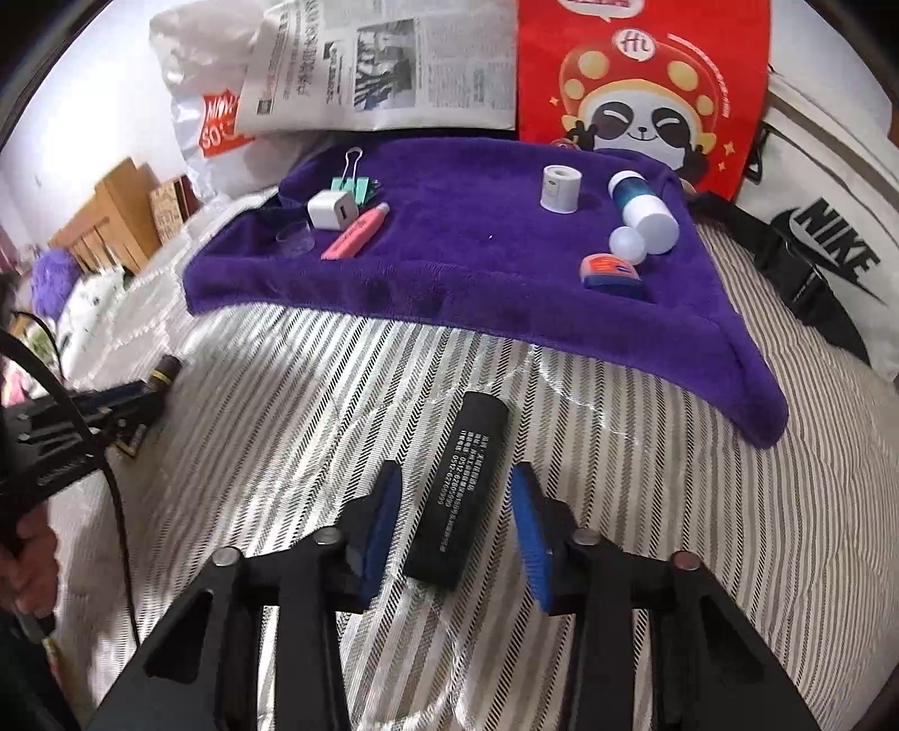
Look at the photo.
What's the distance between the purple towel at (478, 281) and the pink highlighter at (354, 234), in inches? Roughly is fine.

~5 in

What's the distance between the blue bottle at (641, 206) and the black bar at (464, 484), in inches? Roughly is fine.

~8 in

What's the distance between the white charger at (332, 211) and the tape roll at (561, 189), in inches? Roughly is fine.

~7 in

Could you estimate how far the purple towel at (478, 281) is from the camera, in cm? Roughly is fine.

~14 cm

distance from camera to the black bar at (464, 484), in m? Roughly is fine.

~0.12 m

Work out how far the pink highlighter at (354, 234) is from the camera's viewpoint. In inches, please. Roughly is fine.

~8 in

